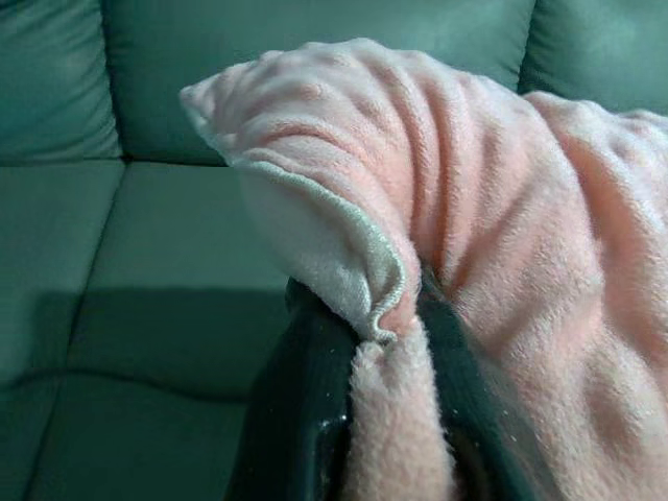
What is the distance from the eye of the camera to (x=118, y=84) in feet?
1.673

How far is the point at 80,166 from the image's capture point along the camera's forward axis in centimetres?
52.0

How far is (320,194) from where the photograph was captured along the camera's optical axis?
7.3 cm

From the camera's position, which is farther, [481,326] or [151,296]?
[151,296]

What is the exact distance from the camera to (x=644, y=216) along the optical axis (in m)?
0.093

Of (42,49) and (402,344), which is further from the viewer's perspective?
(42,49)

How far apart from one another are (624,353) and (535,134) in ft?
0.201

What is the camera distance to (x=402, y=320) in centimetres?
6.5

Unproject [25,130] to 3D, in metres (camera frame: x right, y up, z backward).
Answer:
(-0.358, 0.136, -0.483)

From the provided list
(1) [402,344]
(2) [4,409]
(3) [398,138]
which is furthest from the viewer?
(2) [4,409]

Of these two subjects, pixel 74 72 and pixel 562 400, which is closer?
pixel 562 400

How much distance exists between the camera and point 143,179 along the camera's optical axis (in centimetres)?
52.6

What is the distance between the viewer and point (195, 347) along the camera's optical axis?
1.287ft

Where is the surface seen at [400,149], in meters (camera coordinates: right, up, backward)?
(0.015, 0.025, -0.104)

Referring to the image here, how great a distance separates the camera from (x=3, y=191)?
0.473 m

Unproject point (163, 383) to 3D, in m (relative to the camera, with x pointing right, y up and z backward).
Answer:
(-0.153, -0.116, -0.370)

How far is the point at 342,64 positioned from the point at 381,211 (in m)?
0.069

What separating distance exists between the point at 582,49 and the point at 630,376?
2.086 feet

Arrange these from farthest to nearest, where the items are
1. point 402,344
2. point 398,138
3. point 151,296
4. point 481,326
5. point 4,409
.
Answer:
point 151,296 > point 4,409 > point 398,138 > point 481,326 > point 402,344

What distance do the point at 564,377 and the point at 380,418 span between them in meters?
0.039

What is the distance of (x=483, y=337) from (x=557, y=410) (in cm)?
1.8

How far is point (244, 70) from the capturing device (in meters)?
0.152
